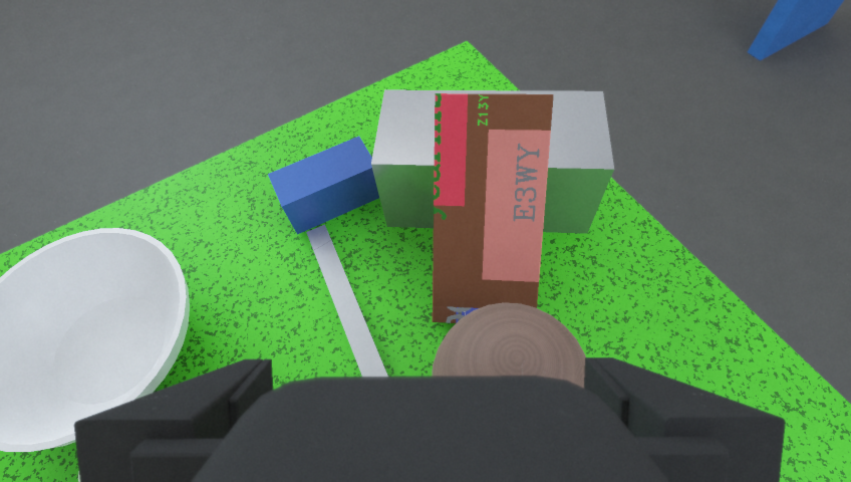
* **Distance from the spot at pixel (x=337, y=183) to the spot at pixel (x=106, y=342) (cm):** 15
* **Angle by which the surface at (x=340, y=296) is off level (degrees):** 0
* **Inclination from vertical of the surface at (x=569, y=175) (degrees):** 0
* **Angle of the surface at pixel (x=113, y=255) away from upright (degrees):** 32
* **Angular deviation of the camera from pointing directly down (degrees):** 31
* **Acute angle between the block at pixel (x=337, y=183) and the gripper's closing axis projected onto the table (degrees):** 27
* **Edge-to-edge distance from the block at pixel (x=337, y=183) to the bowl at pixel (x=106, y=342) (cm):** 6
